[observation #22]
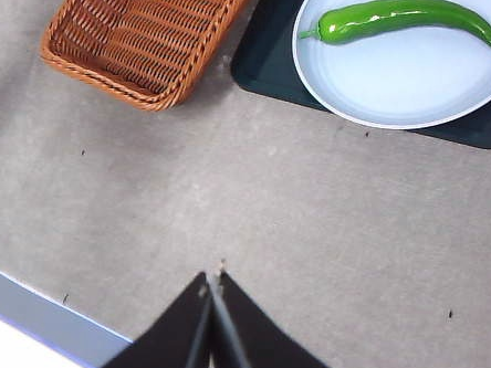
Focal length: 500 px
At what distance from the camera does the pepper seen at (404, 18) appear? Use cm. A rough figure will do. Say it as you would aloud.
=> Forty-five centimetres.
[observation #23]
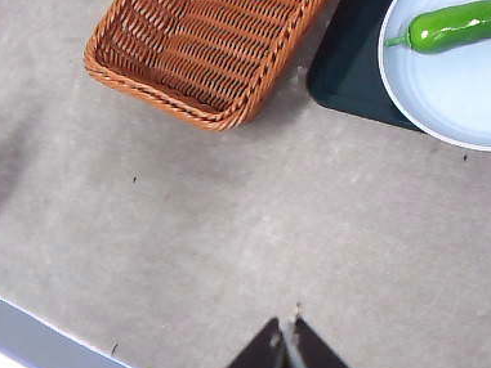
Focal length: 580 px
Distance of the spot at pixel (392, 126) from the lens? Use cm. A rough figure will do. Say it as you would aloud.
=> Forty-seven centimetres.
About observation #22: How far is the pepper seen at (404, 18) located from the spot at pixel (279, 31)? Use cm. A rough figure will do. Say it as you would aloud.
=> Twelve centimetres.
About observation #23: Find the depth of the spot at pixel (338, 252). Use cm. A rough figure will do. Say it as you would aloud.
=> Forty-five centimetres.
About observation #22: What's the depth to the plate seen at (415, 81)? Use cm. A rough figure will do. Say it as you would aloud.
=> Forty-five centimetres.
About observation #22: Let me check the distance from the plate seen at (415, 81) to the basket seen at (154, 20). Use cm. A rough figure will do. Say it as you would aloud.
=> Twenty-nine centimetres.
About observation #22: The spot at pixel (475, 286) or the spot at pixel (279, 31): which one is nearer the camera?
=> The spot at pixel (475, 286).
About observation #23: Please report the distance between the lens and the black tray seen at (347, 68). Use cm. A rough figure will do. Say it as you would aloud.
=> Fifty-one centimetres.
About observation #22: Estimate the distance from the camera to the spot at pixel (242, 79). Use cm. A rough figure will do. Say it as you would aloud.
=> Fifty-one centimetres.
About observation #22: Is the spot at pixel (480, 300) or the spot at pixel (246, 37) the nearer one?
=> The spot at pixel (480, 300).
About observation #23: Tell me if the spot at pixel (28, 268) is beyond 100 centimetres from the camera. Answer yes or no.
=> No.
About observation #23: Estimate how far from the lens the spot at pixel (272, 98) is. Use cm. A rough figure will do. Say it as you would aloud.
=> Fifty-three centimetres.
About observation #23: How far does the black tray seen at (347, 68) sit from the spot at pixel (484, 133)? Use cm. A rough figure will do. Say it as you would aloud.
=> Thirteen centimetres.
